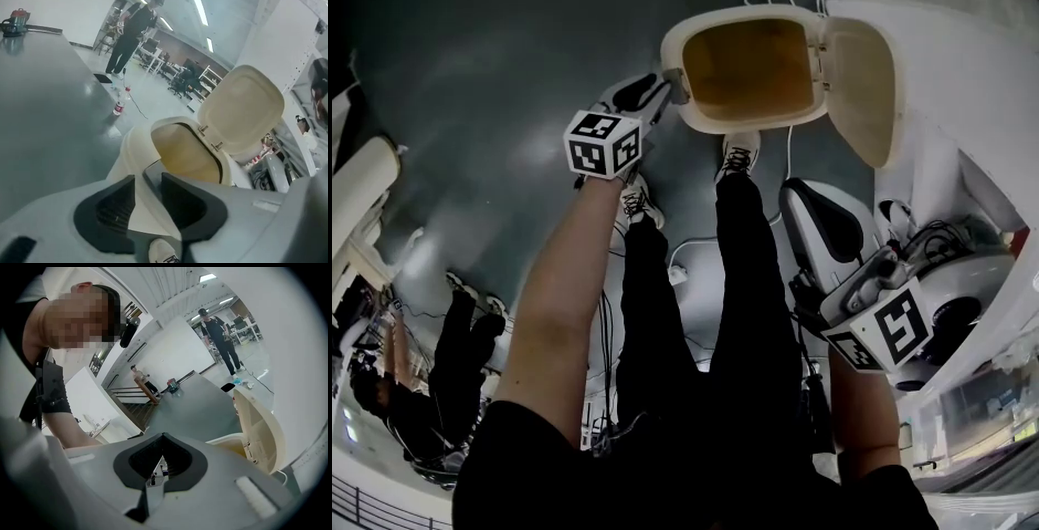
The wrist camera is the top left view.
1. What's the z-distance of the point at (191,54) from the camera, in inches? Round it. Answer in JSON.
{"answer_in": 155}
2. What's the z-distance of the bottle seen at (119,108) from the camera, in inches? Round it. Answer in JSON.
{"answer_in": 27}
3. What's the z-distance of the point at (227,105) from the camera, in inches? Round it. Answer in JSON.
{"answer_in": 10}
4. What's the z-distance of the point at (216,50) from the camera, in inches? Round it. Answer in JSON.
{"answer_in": 141}
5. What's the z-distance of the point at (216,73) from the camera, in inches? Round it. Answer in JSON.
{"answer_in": 163}
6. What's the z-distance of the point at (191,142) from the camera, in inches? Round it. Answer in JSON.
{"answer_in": 10}
